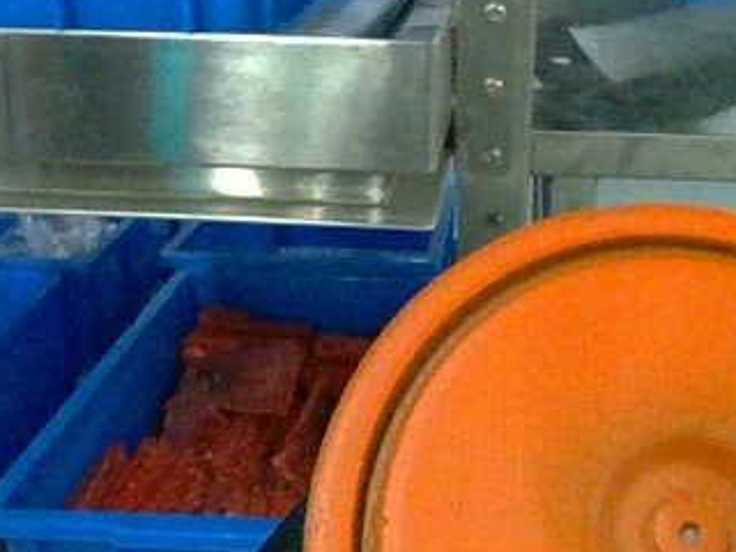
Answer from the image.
Operator: The point at x=104, y=497 vs the orange cap near x=688, y=537: is the first one nearer the camera?
Robot: No
Operator: What's the as-the-crow-flies distance from the orange cap near x=688, y=537 to the point at x=569, y=189? A rough figure will do.
Robot: Straight line: 660 mm.
Operator: Camera distance of the point at x=203, y=507? A rough figure will do.
Robot: Maybe 878 mm.
